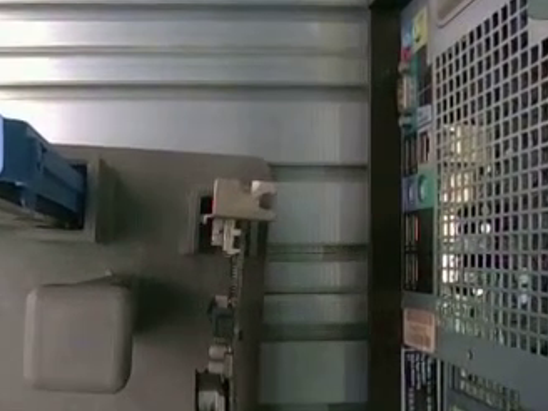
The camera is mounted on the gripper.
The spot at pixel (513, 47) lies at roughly twenty-two centimetres from the camera.
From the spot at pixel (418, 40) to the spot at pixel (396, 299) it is twelve centimetres.
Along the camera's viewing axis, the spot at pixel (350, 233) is thirty-three centimetres out.
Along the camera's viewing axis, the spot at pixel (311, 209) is thirty-three centimetres out.
